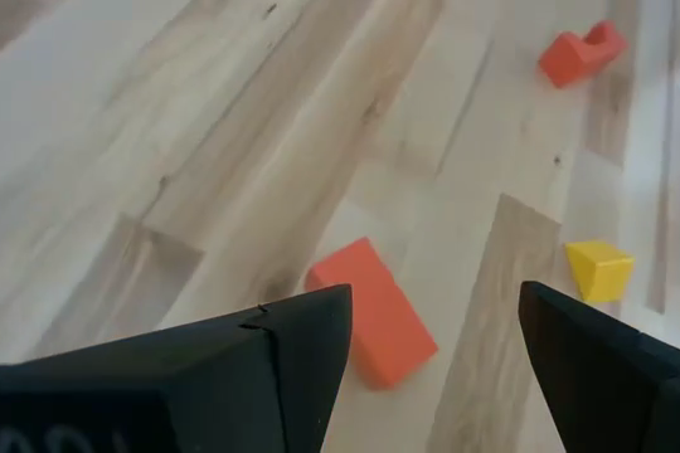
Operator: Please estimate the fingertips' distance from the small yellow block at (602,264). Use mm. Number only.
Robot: 177
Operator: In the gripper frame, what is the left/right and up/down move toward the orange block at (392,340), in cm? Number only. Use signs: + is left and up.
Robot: (1.3, -4.7)
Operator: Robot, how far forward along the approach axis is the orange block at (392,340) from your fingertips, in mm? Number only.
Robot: 49
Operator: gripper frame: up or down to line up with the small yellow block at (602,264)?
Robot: down
